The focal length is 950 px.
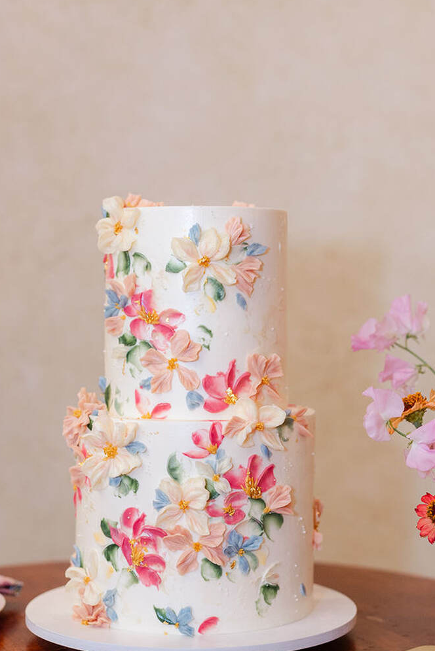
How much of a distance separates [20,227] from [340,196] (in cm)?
67

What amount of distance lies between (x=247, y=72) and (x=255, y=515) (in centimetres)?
120

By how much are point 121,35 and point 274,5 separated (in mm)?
323

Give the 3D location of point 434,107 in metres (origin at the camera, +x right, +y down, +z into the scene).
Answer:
(0.42, -0.43, 1.88)

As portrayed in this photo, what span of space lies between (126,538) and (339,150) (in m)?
1.14

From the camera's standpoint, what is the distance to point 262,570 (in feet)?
3.36

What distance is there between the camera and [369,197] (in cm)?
192

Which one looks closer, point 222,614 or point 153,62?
point 222,614

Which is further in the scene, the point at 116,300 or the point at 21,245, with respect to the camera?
the point at 21,245

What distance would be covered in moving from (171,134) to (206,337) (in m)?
1.05

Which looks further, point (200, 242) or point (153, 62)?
point (153, 62)

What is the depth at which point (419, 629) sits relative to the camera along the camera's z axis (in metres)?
1.09

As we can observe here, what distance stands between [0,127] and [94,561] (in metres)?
1.21

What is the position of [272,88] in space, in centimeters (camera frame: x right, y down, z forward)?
(11, -49, 197)

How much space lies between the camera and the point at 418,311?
1.16m

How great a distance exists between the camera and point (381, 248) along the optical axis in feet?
6.30

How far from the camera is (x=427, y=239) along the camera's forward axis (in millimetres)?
1889

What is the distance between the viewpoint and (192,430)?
1.01m

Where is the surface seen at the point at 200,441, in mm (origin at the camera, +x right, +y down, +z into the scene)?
(-18, 122, 1004)

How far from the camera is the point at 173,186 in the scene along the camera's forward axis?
200cm

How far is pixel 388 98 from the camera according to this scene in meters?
1.91
